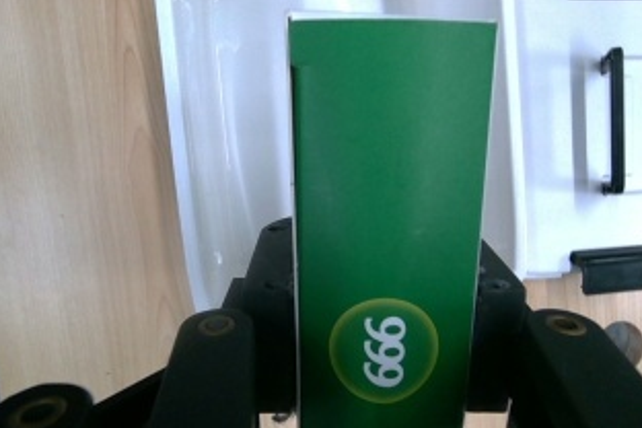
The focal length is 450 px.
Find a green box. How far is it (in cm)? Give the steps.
Position in the image: (391, 77)
Endpoints: (297, 247), (478, 247)
Apparent size = 478 - 297 = 181 px
Real size ≈ 2.8 cm
Distance from the camera = focal length · real size / apparent size = 450 · 2.8 / 181 = 7.0 cm
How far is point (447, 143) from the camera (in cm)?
6.6
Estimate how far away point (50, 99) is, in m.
0.319
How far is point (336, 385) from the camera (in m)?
0.075
